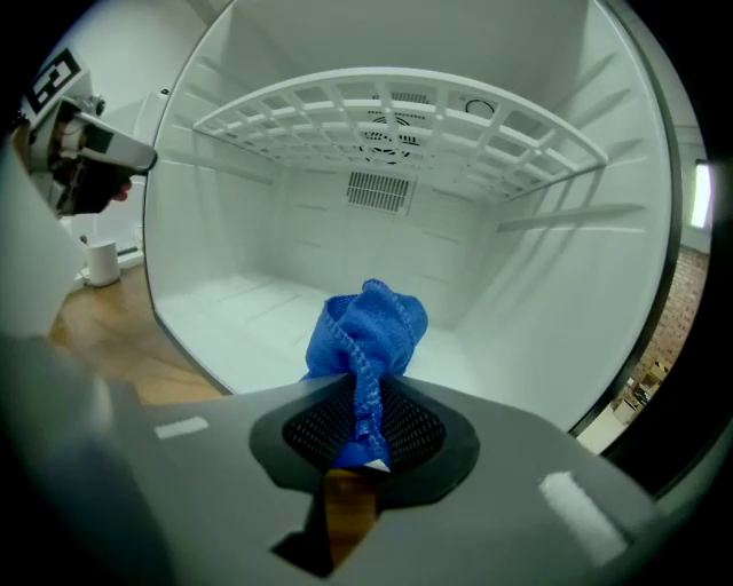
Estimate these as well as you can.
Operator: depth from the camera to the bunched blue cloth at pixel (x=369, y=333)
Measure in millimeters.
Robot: 106
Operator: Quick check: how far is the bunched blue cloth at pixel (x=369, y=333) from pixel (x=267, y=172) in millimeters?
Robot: 300
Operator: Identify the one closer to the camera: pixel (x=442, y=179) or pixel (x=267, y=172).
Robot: pixel (x=442, y=179)
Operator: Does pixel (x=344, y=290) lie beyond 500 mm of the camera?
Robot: No
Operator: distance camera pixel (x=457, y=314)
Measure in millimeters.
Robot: 238
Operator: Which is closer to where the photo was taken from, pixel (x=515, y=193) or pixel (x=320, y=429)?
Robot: pixel (x=320, y=429)
